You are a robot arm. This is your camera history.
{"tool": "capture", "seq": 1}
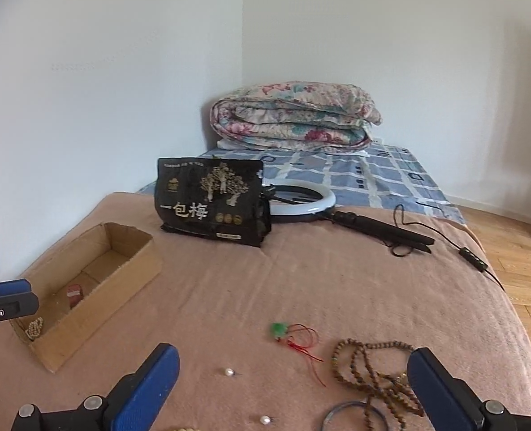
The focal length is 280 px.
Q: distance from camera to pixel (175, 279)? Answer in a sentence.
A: The camera sees pixel (175, 279) at a depth of 41.3 cm.
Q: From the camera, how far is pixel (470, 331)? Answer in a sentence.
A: Pixel (470, 331) lies at roughly 27.7 cm from the camera.
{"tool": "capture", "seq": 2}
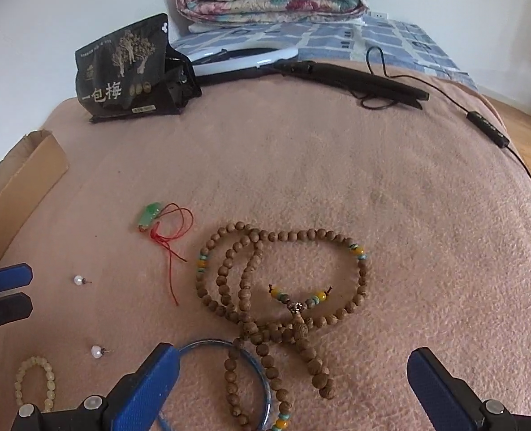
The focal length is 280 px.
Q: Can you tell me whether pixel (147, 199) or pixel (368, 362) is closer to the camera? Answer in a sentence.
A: Comparing how far pixel (147, 199) and pixel (368, 362) are from the camera, the nearer is pixel (368, 362).
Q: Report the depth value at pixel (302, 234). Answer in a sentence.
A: Pixel (302, 234) has a depth from the camera of 18.4 cm.
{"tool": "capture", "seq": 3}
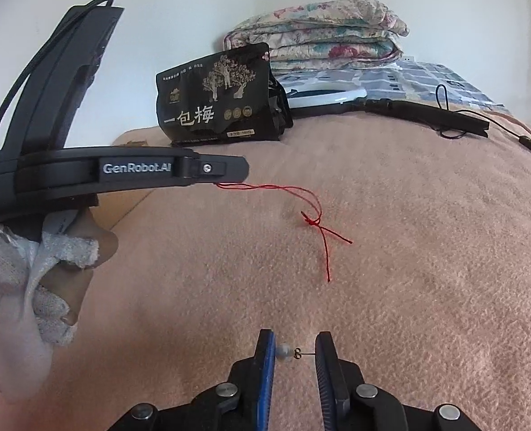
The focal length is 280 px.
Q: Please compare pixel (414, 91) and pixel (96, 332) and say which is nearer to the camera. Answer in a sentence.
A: Between pixel (414, 91) and pixel (96, 332), the one more in the foreground is pixel (96, 332).
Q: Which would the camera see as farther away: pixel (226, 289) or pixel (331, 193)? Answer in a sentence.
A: Comparing pixel (331, 193) and pixel (226, 289), the more distant object is pixel (331, 193).
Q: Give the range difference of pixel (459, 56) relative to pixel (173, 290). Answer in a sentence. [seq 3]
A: Taking pixel (173, 290) as the reference, pixel (459, 56) is farther away by 86.6 cm.
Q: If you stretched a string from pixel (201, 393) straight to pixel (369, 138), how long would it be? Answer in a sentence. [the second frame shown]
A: Measured point to point, pixel (201, 393) and pixel (369, 138) are 26.3 cm apart.
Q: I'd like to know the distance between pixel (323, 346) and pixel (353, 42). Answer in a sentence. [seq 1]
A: The segment joining pixel (323, 346) and pixel (353, 42) has a length of 163.2 cm.
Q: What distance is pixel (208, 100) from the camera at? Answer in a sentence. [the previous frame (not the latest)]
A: The distance between the lens and pixel (208, 100) is 37.1 cm.
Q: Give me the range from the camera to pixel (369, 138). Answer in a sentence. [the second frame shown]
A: Seen from the camera, pixel (369, 138) lies at a depth of 26.0 cm.
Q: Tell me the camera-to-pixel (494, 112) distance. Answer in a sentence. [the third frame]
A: The range from the camera to pixel (494, 112) is 40.1 cm.
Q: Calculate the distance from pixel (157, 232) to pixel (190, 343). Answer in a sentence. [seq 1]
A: The actual distance between pixel (157, 232) and pixel (190, 343) is close to 31.5 cm.
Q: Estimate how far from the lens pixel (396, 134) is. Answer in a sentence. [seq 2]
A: Pixel (396, 134) has a depth from the camera of 26.5 cm.
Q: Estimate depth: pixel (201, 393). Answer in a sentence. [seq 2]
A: The depth of pixel (201, 393) is 12.8 cm.
